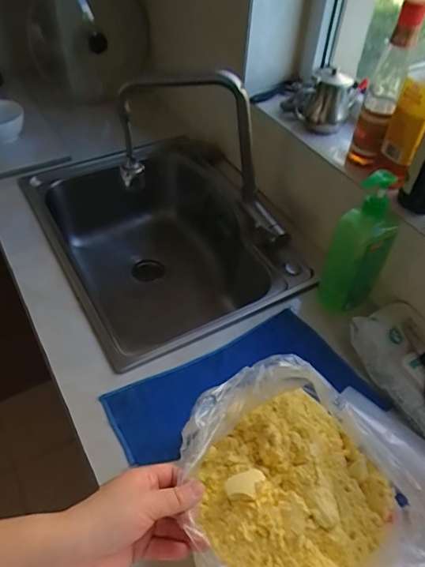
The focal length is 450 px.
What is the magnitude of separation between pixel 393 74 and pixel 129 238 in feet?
2.42

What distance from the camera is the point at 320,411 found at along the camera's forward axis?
582mm

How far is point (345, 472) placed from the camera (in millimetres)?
551

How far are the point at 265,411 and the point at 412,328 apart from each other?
1.149 ft

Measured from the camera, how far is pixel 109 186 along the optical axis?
1261 millimetres

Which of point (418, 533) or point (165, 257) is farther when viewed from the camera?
point (165, 257)

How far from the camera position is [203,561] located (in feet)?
1.19

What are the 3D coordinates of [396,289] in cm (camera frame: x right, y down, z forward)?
(31.3, 1.0, 76.5)

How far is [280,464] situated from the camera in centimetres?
50.5

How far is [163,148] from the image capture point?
119.9 cm

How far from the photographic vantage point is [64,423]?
158.7 centimetres

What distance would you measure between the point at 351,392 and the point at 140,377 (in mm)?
322

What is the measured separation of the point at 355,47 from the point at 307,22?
0.14 m

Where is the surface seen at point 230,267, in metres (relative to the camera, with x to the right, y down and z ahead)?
(0.042, -0.038, 1.061)

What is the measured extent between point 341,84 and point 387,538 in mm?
729

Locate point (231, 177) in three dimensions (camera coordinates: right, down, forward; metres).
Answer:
(0.051, -0.281, 1.191)

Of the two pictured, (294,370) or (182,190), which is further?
(182,190)

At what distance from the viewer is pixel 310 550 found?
0.48 m

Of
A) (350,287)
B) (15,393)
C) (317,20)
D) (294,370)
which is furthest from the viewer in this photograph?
(15,393)

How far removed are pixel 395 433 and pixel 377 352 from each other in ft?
0.49

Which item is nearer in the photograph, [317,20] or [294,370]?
[294,370]

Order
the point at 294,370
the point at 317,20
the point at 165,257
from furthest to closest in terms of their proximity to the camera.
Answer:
the point at 165,257 → the point at 317,20 → the point at 294,370

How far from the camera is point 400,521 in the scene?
501mm
